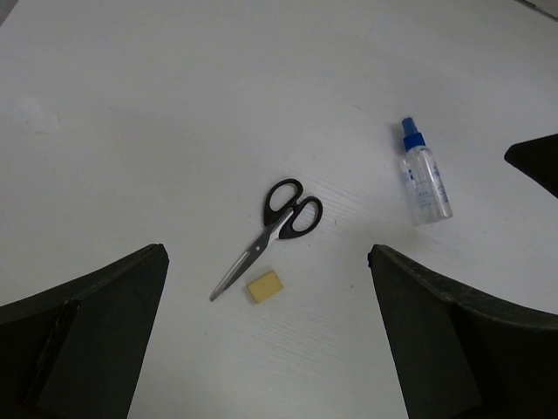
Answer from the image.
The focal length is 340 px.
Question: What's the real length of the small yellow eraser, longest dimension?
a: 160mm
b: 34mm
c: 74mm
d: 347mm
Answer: b

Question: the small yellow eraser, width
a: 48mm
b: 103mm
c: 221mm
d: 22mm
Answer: d

